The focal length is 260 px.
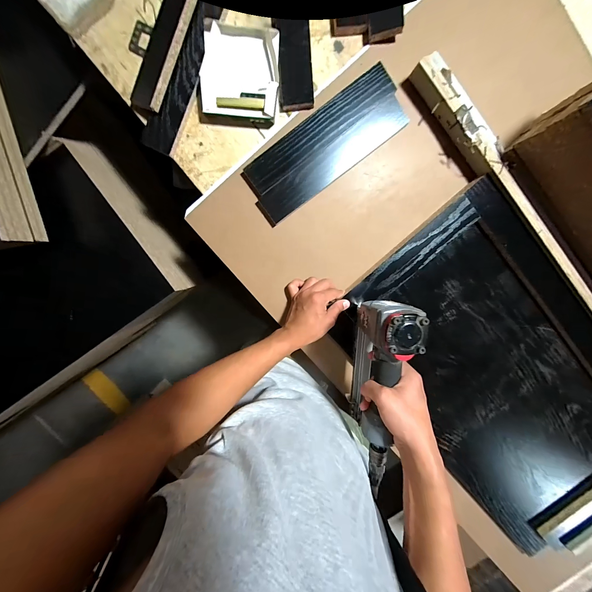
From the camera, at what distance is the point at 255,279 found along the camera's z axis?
49.6 centimetres

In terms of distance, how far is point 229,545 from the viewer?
0.536ft

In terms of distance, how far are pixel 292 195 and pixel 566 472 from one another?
83.4cm

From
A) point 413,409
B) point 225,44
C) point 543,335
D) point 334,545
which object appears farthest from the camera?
point 543,335

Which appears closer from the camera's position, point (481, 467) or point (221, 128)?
point (221, 128)

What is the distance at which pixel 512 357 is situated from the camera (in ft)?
1.705

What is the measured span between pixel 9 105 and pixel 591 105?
0.982 m

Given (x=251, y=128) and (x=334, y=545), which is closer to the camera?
(x=334, y=545)

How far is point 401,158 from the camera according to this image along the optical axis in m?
0.471

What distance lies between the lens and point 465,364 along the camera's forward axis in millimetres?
532

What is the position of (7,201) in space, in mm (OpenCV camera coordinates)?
(-540, -177, 477)

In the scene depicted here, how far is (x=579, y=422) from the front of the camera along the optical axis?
545 mm

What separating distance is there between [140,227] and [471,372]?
832 millimetres

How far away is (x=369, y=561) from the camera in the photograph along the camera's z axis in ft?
0.700

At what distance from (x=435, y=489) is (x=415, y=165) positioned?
49.8 cm

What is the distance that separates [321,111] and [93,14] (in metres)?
0.405

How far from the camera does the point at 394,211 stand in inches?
19.17

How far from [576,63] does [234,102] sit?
627mm

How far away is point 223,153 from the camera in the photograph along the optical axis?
461 millimetres

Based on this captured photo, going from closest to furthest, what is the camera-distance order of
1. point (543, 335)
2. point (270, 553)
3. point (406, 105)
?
point (270, 553)
point (406, 105)
point (543, 335)

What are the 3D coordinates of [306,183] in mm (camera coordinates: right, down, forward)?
(19, -202, 458)

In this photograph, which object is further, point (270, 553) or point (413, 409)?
point (413, 409)

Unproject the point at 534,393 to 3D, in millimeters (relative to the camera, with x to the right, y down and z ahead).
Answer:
(500, 205, 535)
